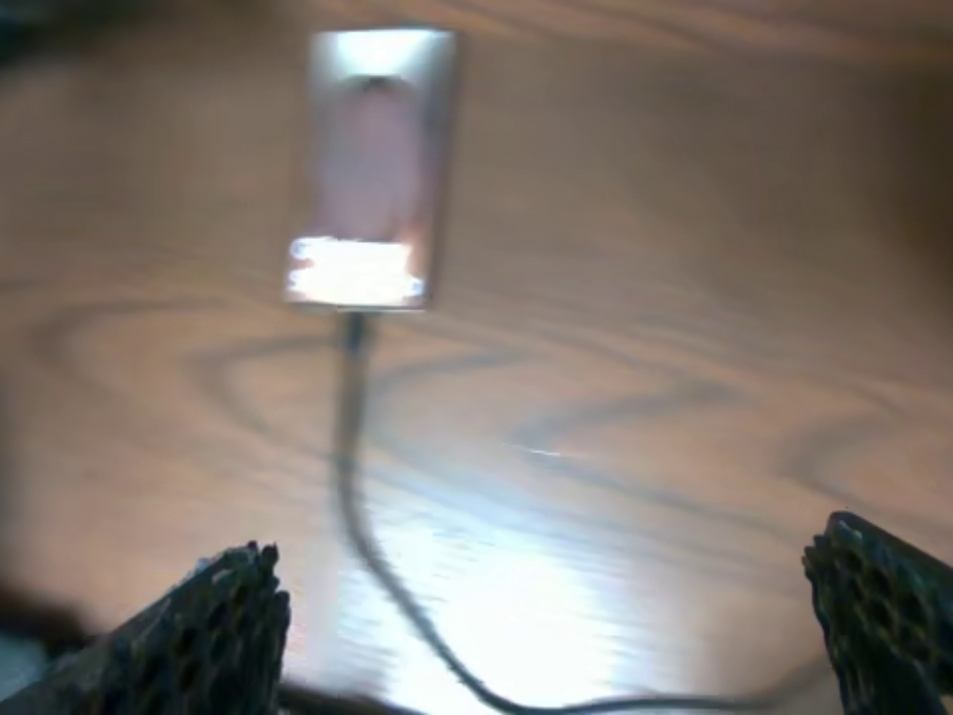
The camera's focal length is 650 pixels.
| the phone located at [376, 169] forward distance from tips along the approach axis | 30.0 cm |
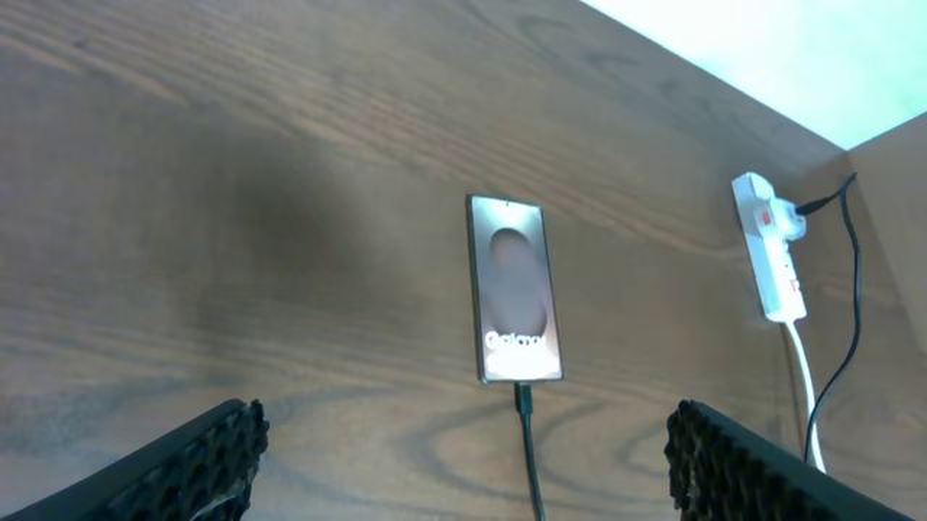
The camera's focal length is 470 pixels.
| the charger located at [525, 401] forward distance from tips along the approach axis | 21.4 cm |
